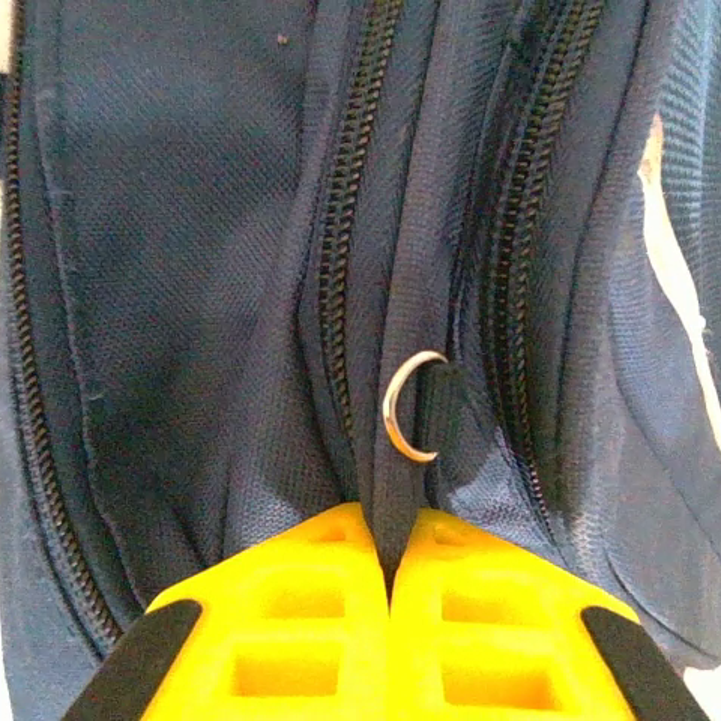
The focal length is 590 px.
gripper advance to level with the black zipper track at (x=353, y=135): 1.8 cm.
the black zipper track at (x=353, y=135) horizontal offset from tool tip: Left 0.5 cm.
the backpack at (x=274, y=199) horizontal offset from tool tip: Left 2.1 cm.
forward reach from the jaw tips to the backpack at (x=274, y=199): 3.5 cm.
